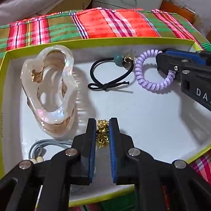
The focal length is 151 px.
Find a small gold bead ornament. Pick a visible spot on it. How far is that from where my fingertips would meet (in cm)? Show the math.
Where the fingertips would meet: pixel (101, 123), depth ≈ 13.1 cm
Small gold bead ornament: pixel (102, 133), depth ≈ 12.2 cm
Forward = object depth − fingertip depth = 12.2 − 13.1 = -0.9 cm
Right of the fingertips ≈ 0.1 cm
Down from the fingertips ≈ 0.7 cm
Distance = √(forward² + right² + down²) = √((-0.9)² + 0.1² + 0.7²) = 1.1 cm
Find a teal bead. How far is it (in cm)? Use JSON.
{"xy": [118, 59], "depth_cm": 18.5}
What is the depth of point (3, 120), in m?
0.111
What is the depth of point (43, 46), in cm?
15.3
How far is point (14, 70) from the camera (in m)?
0.154
